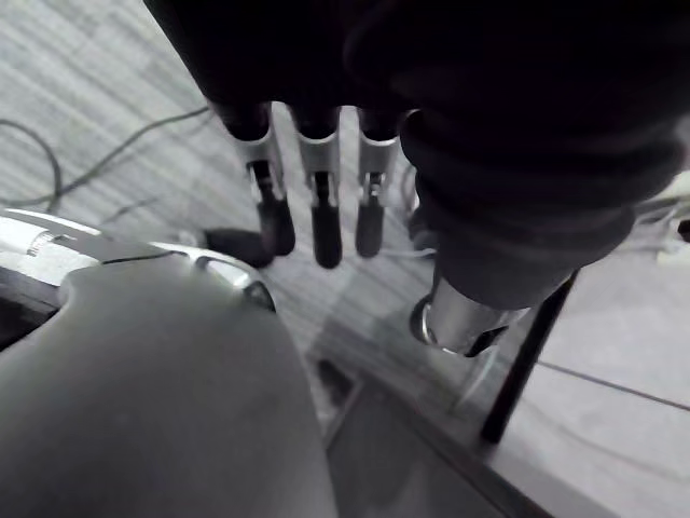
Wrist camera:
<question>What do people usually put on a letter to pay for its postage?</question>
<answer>A stamp</answer>
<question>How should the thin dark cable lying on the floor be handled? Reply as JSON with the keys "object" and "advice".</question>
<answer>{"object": "thin dark cable", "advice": "Lift it gently without yanking or kinking it, and move it out of the way so nobody trips."}</answer>
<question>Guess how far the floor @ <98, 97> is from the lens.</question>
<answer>0.510 m</answer>
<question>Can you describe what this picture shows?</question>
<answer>A blurry, mostly grey view past dark robotic fingers with metallic joints, showing a streaked grey floor with thin cables on it and a large smooth grey object at the lower left.</answer>
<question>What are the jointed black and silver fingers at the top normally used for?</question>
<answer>Gripping and holding things</answer>
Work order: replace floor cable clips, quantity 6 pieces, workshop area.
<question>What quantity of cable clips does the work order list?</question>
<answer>The work order lists 6 pieces.</answer>
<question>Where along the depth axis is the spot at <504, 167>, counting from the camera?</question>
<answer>0.066 m</answer>
